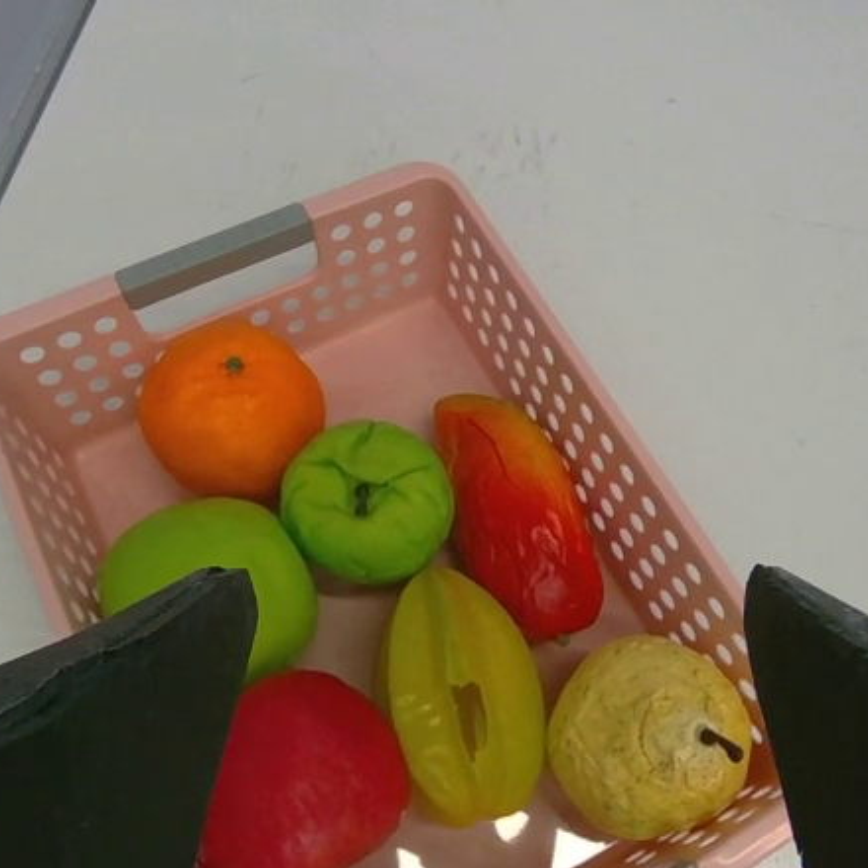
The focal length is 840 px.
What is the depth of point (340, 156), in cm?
48.8
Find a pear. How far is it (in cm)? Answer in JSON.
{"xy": [648, 736], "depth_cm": 27.3}
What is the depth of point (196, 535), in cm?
30.8
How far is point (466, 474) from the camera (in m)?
0.36
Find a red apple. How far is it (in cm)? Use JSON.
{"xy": [308, 780], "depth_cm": 27.1}
